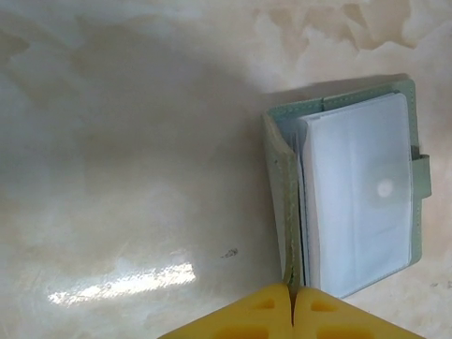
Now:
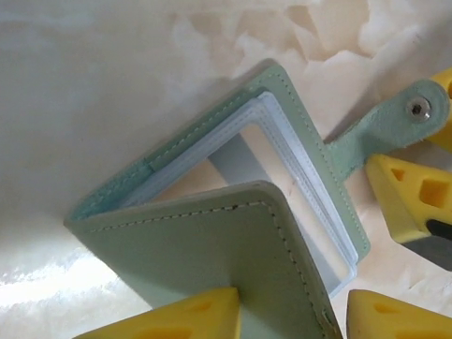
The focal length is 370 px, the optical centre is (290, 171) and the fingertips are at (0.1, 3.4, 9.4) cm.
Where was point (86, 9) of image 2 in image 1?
[196, 5]
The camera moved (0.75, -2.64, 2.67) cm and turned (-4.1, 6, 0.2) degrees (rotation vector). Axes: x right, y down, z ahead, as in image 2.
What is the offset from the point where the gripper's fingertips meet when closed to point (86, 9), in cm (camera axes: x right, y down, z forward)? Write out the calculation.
In image 1: (196, 5)
Lens distortion: small
Corrected for the turn = (196, 5) rotated by (4.1, -6, -0.2) degrees = (148, -34)
Disparity in x = 148 - 86 = 62 px
Pixels from centre = 148 - 290 = -142 px
Depth = (focal length * move right - pixels from centre * move ahead) / disparity = (370 * 0.75 - (-142) * 2.67) / 62 = (277.5 - (-379.14)) / 62 = 656.64 / 62 = 10.6 cm
Right of the camera = (x - centre x) * depth / focal length = (86 - 290) * 10.6 / 370 = -5.8 cm
Down from the camera = (y - centre y) * depth / focal length = (9 - 171) * 10.6 / 370 = -4.6 cm
From the fingertips = (right, down, depth) - fingertips = (-5.8, -4.6, 10.6) - (0.1, 3.4, 9.4) = (-5.9, -8.0, 1.2) cm
Between the fingers? no
